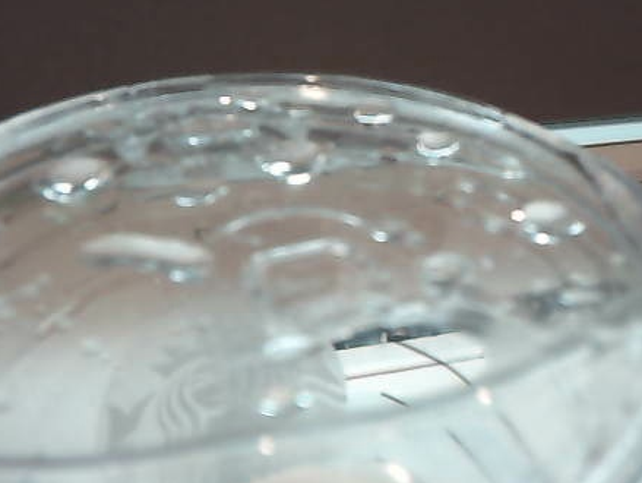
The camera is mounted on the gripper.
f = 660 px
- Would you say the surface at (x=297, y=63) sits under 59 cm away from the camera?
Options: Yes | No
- Yes
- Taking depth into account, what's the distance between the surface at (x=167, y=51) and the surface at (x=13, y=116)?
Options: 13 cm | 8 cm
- 8 cm
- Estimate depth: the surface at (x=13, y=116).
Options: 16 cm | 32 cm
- 32 cm
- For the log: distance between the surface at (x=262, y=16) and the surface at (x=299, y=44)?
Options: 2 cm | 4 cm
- 2 cm
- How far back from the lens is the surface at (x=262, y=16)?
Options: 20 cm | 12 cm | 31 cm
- 31 cm
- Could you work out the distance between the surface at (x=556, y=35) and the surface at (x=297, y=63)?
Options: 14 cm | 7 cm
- 14 cm
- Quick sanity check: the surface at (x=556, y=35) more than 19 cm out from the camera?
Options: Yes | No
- Yes
